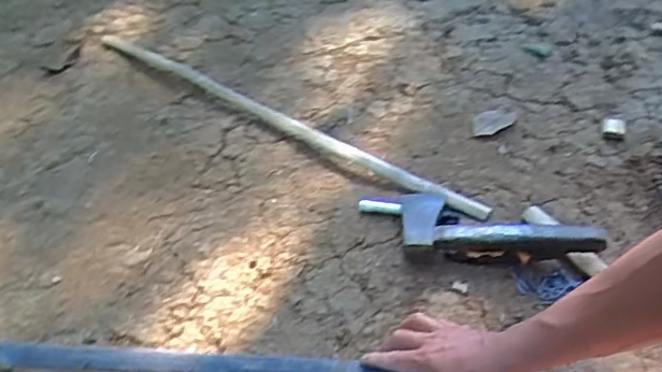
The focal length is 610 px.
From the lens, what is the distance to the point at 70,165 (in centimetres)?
104.5

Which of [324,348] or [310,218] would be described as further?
[310,218]

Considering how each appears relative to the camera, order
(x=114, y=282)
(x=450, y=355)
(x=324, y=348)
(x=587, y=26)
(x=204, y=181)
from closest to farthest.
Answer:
(x=450, y=355) < (x=324, y=348) < (x=114, y=282) < (x=204, y=181) < (x=587, y=26)

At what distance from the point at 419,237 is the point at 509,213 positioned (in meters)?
0.163

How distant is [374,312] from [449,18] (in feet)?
2.502

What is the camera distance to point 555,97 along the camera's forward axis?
1066mm

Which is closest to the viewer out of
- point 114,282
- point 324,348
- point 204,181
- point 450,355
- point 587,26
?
point 450,355

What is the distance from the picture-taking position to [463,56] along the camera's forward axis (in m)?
1.173

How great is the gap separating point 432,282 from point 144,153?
55.3cm

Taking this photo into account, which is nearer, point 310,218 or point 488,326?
point 488,326

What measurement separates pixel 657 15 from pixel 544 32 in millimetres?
264

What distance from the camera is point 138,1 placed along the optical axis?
5.048 feet

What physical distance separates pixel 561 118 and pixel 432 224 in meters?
0.362

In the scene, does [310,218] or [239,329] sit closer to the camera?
[239,329]

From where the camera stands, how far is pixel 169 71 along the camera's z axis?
1226 mm

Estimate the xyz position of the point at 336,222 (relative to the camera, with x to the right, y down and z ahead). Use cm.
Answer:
(0.9, 5.2, 88.3)

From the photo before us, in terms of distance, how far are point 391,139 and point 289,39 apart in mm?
379

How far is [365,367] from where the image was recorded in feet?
2.215

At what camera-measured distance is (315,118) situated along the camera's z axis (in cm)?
107.4

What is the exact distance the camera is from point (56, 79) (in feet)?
4.159

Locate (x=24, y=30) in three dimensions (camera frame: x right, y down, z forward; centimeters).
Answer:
(-71.2, -36.0, 140.6)

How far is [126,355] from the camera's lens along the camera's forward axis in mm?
719

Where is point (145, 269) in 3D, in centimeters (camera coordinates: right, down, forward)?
(-26.4, 11.9, 86.3)
